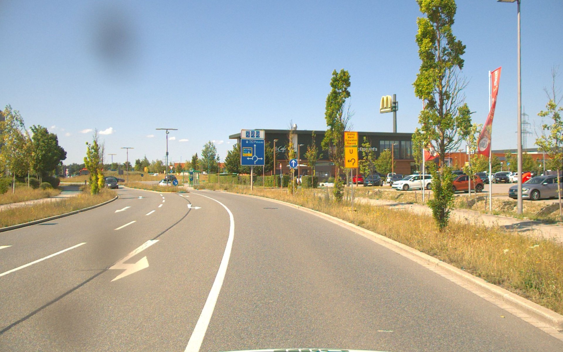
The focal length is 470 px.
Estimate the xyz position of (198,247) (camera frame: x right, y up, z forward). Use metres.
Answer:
(-1.91, -1.55, 10.40)

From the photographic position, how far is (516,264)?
6.78 meters

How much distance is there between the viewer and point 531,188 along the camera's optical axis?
29562mm

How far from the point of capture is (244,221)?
54.7 ft

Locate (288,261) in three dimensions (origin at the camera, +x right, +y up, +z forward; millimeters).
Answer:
(35, -1541, 8696)

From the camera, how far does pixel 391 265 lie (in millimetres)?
8402

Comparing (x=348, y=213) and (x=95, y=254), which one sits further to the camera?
(x=348, y=213)

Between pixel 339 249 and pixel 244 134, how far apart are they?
3908cm

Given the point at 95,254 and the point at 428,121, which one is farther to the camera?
the point at 428,121

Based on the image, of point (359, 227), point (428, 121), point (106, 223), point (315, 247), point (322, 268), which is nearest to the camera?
point (322, 268)

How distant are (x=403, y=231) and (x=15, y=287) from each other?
9260mm

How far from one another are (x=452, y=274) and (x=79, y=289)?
5.62 metres

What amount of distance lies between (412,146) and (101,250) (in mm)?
27935

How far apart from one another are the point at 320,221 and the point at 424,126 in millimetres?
6396

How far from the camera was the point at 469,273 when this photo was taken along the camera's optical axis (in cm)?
729

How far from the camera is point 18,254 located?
1008 cm

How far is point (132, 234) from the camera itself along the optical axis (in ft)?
43.2

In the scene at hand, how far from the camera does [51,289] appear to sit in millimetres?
6477

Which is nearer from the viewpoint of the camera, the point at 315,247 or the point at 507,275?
the point at 507,275

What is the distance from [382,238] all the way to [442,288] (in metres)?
5.12

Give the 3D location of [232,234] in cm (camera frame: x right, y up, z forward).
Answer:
(-145, -159, 1280)

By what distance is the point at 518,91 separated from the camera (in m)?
16.2

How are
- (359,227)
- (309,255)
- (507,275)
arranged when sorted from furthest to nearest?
(359,227) → (309,255) → (507,275)
